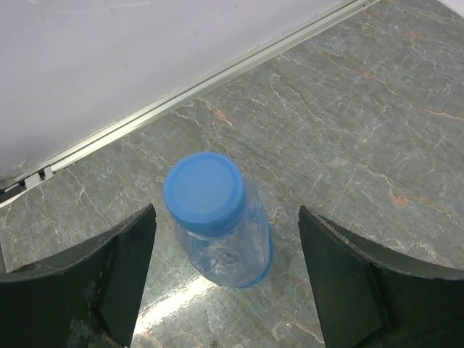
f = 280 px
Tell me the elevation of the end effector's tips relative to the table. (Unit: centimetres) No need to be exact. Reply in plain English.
To bring its tips level with the table, the hand must descend 18cm.
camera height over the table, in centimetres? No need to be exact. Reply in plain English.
The lens's height over the table is 32cm.
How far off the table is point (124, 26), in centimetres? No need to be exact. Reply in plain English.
Relative to the table, the height of point (124, 26) is 9cm.
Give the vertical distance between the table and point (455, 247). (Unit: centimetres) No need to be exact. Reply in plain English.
Relative to the table, the height of point (455, 247) is 0cm.
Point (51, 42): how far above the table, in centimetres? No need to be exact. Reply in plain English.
Point (51, 42) is 11cm above the table.
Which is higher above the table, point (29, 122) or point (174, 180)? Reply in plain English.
The one that's higher is point (174, 180).
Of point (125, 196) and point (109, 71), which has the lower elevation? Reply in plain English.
The one that's lower is point (125, 196).
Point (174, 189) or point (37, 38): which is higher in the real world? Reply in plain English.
The one that's higher is point (174, 189).
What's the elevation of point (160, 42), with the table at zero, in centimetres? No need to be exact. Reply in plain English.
Measured up from the table, point (160, 42) is at 5cm.
